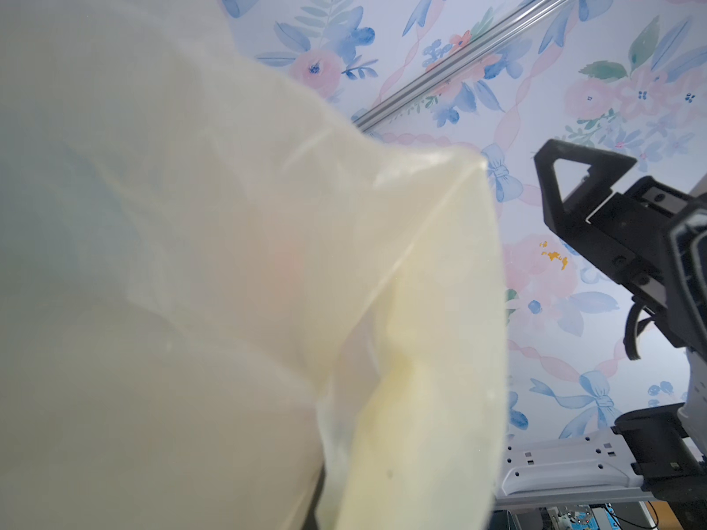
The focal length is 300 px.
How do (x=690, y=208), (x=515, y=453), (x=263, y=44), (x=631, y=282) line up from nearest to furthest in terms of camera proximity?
1. (x=690, y=208)
2. (x=631, y=282)
3. (x=515, y=453)
4. (x=263, y=44)

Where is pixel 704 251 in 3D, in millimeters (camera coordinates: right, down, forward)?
(157, -6, 132)

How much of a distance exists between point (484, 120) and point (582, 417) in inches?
28.40

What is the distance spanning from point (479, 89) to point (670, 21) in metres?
0.364

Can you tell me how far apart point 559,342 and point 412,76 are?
2.387 ft

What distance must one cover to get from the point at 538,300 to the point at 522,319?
0.188ft

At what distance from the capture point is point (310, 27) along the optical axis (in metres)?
0.553

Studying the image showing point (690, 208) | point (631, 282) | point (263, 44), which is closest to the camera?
point (690, 208)

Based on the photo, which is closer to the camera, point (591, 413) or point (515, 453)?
point (515, 453)

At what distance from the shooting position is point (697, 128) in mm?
608

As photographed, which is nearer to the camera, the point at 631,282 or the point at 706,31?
the point at 631,282

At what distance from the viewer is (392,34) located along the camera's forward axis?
64.0 cm

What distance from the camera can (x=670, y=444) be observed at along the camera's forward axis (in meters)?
0.383

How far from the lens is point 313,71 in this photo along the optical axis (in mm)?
651

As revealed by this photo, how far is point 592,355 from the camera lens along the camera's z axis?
683 millimetres

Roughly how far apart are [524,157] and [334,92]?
49.0cm

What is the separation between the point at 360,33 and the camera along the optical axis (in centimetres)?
60.7

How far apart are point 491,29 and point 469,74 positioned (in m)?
0.093

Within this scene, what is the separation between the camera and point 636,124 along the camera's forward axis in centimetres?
64.7

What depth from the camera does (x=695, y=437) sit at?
35.2 cm

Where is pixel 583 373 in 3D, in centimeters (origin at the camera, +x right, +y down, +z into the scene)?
(54.3, 24.1, 69.2)

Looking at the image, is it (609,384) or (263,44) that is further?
(609,384)

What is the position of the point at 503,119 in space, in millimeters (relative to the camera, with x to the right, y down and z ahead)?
(376, -341, 753)
